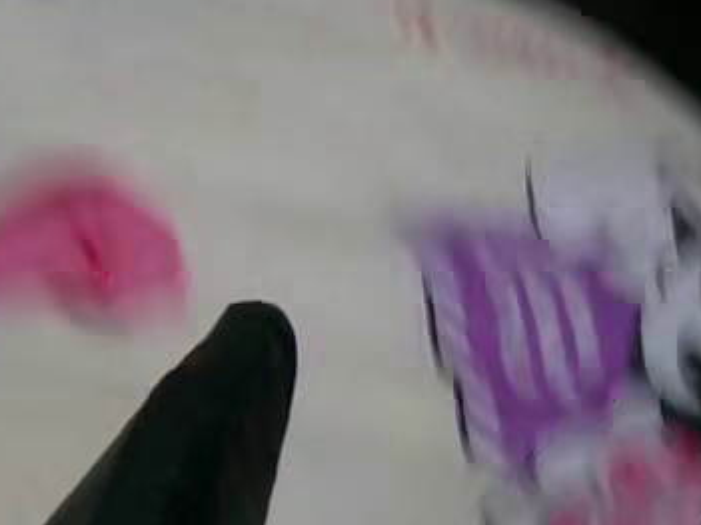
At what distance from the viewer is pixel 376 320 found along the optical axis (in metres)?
0.250

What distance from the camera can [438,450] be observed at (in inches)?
8.73

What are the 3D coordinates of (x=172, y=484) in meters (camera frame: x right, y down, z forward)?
(-0.015, 0.019, 0.072)

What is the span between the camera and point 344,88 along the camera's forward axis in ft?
1.161

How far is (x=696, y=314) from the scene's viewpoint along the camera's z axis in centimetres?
29.4

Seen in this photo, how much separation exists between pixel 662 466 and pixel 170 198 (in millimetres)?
179

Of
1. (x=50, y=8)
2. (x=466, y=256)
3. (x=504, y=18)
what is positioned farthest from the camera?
(x=504, y=18)

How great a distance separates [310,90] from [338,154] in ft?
0.156

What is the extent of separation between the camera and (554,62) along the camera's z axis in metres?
0.430

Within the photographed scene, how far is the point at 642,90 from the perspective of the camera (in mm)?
448

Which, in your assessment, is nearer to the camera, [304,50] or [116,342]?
[116,342]

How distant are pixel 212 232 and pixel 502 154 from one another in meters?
0.133

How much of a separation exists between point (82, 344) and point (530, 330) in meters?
0.134

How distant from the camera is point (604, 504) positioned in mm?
230

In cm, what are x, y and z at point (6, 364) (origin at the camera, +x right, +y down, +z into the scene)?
(-8.3, 2.5, 21.3)

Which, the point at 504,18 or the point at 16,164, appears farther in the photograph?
the point at 504,18

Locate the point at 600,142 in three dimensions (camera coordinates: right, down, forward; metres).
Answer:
(0.115, -0.055, 0.364)

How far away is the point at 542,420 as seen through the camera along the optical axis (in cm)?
24.1

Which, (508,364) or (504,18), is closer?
(508,364)

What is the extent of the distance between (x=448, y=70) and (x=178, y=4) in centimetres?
13.1

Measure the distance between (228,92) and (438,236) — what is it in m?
0.111

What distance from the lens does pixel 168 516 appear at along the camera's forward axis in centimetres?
6.9

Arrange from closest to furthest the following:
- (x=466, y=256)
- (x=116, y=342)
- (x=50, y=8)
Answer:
(x=116, y=342) < (x=466, y=256) < (x=50, y=8)
